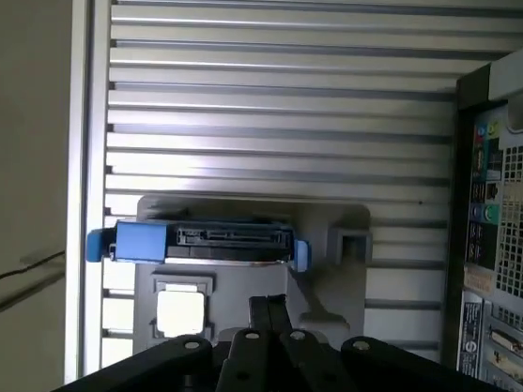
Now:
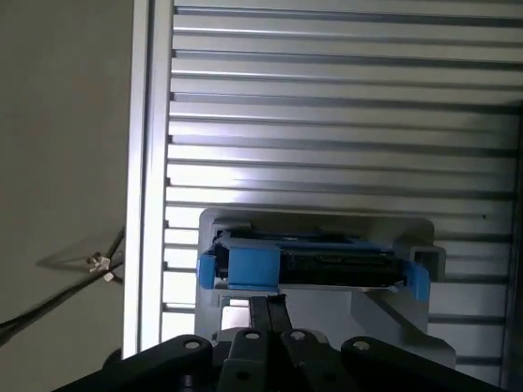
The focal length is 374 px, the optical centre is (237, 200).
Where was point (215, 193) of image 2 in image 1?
[154, 181]
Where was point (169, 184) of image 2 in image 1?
[109, 172]
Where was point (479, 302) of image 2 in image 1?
[416, 287]
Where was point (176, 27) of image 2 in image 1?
[114, 17]
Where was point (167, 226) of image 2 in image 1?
[108, 213]
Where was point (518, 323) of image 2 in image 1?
[451, 306]
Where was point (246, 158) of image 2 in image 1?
[184, 145]
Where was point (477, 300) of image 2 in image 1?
[414, 286]
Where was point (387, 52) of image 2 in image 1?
[322, 41]
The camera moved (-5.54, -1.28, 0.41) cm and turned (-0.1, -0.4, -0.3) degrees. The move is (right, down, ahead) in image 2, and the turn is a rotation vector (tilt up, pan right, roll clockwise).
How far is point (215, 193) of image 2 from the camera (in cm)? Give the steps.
In image 1: (154, 181)
Lens distortion: small
With the camera's turn undone = (154, 181) rotated by (0.1, 0.4, 0.3) degrees = (157, 180)
Shift in x = 157 - 215 = -58 px
Pixels from centre = 157 - 237 = -80 px
Depth = (focal length * move right - pixels from centre * move ahead) / shift = (374 * (-5.54) - (-80) * 0.41) / (-58) = (-2071.96 - (-32.8)) / (-58) = -2039.16 / (-58) = 35.2 cm
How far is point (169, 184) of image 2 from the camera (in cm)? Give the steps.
In image 1: (109, 172)
Lens distortion: small
With the camera's turn undone = (109, 172) rotated by (0.1, 0.4, 0.3) degrees = (112, 171)
Shift in x = 112 - 169 = -57 px
Pixels from centre = 112 - 237 = -125 px
Depth = (focal length * move right - pixels from centre * move ahead) / shift = (374 * (-5.54) - (-125) * 0.41) / (-57) = (-2071.96 - (-51.25)) / (-57) = -2020.71 / (-57) = 35.5 cm
